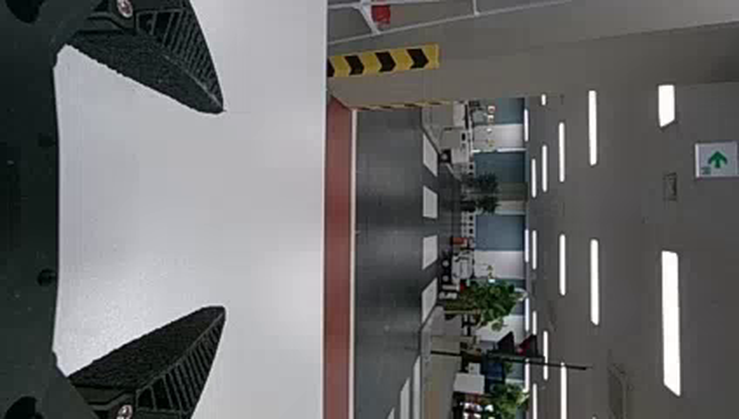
For this image, determine the depth of the green arrow sign at 717,159. Measure in meters. Leave out the unit. -> 2.46
Give me the range from the camera to the point at 570,180. Measure in meters. Leave out the unit. -> 7.61
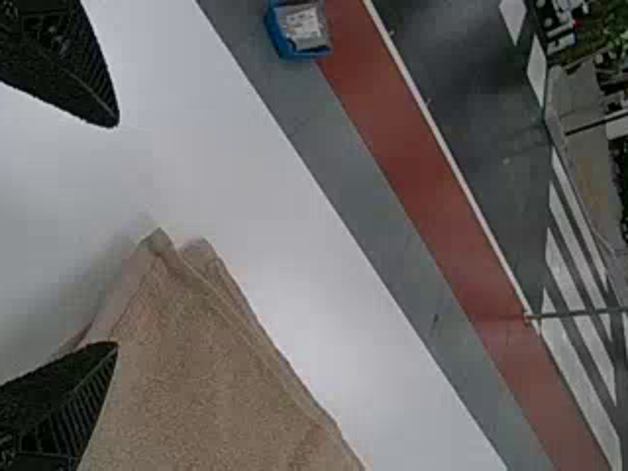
For this image, determine the depth of the point at 554,181. Measure in meters. Leave out the unit. -> 5.45
Give me the range from the camera to the point at 75,201. Measure in meters. Leave out the unit. -> 0.26
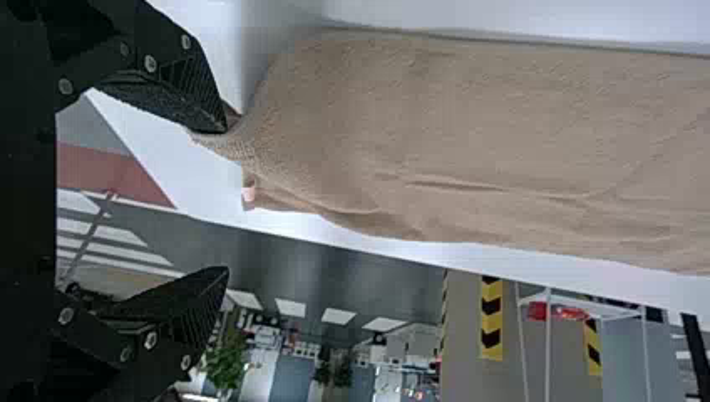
For this image, determine the depth of the towel at 469,133. Measure in meters. Leave out the unit. -> 0.30
Give me the range from the camera to the point at 464,57. Measure in meters. Leave out the unit. -> 0.24
